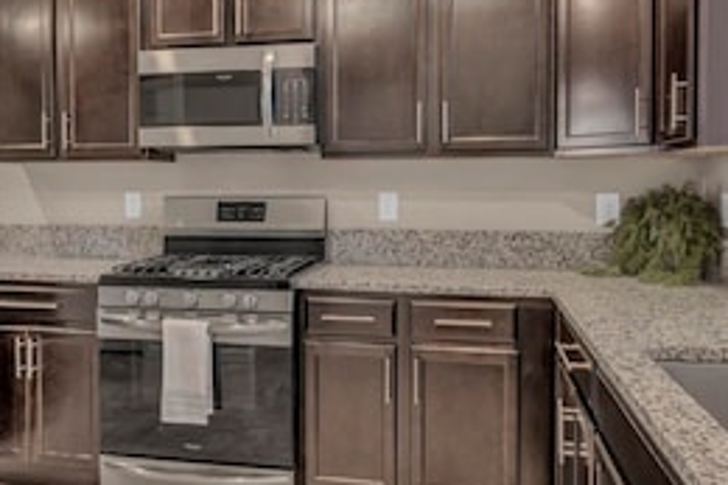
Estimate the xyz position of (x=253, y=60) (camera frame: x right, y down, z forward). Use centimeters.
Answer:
(-47, -76, 299)

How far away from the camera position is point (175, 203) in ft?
11.2

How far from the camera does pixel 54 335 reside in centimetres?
302

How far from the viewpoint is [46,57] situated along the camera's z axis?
10.5 feet

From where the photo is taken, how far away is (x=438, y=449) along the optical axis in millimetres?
2808

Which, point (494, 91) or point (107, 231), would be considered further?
point (107, 231)

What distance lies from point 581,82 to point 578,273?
2.62 feet

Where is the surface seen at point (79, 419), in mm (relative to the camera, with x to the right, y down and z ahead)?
(-1200, 731, 3023)

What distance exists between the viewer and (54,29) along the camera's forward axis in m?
3.18

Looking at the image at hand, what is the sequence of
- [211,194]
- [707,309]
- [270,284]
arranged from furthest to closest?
[211,194] → [270,284] → [707,309]

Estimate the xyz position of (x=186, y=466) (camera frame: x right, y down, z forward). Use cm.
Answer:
(-70, 86, 285)

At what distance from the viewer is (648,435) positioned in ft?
4.41

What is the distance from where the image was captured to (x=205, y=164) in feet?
11.4

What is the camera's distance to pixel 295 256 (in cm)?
334

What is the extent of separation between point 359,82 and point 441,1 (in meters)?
0.46

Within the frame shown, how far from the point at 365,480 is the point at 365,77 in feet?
5.25

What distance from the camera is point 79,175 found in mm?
3611

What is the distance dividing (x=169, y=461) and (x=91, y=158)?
137 centimetres

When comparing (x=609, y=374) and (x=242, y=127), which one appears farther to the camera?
(x=242, y=127)

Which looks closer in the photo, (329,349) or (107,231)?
(329,349)

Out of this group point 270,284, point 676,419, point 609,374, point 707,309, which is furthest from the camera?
point 270,284

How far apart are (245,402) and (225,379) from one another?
0.37 ft

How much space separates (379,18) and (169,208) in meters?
1.33
